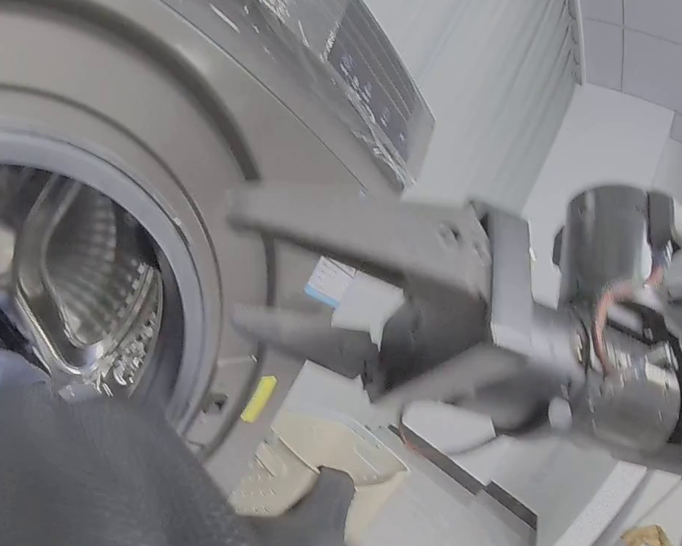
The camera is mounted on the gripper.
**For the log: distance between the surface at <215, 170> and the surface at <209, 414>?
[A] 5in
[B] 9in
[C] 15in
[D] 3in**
B

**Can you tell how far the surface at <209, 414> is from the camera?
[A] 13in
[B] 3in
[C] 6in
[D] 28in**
A

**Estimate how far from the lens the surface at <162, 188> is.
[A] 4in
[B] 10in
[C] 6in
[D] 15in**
B

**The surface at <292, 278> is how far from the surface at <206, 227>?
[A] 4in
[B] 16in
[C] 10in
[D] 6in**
A

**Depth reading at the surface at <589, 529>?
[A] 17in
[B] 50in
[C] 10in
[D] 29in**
B

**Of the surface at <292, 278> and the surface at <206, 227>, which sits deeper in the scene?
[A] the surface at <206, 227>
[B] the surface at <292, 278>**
B

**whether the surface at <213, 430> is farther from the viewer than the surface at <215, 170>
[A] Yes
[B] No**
A

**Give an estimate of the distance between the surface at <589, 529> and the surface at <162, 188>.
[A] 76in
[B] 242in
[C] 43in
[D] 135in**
A

